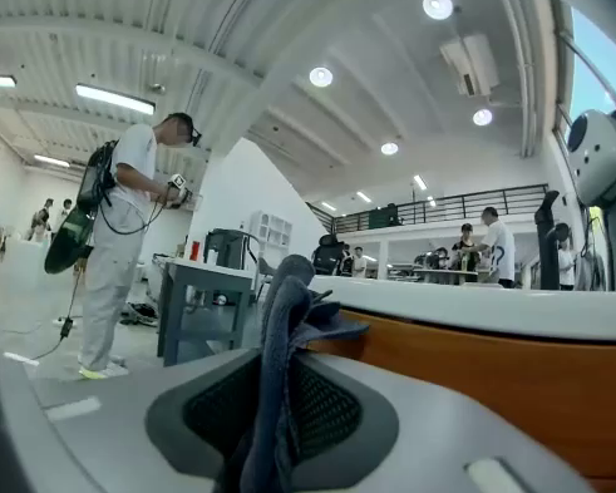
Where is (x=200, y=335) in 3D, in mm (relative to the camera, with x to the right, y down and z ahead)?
(-510, 430, 758)

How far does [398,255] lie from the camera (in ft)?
22.123

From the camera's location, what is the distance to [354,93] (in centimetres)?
497.8

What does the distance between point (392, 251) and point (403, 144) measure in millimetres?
4088

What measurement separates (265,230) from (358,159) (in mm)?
6220

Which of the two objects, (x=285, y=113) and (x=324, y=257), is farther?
(x=285, y=113)

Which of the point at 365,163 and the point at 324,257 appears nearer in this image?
the point at 324,257

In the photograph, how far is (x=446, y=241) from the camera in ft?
18.249

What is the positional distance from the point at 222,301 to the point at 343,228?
6868 millimetres

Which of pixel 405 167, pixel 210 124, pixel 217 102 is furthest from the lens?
pixel 405 167

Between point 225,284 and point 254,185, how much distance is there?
360.6 cm

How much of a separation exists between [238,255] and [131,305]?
1547 millimetres

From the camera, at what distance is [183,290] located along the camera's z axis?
73.4 cm

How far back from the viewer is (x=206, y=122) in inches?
94.48

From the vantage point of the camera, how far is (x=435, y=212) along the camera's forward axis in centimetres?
566.6

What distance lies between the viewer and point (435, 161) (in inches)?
226.35

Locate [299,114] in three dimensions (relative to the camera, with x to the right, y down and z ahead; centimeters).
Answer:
(-19.4, -465.9, 600.2)

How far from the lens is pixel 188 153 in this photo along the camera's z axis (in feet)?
9.509

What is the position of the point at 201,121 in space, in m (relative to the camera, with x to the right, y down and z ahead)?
(-1.579, -1.984, 2.357)

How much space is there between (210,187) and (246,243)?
1.340 m

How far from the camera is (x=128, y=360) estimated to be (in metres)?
0.837

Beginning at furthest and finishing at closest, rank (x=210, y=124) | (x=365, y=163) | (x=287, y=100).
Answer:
1. (x=365, y=163)
2. (x=287, y=100)
3. (x=210, y=124)
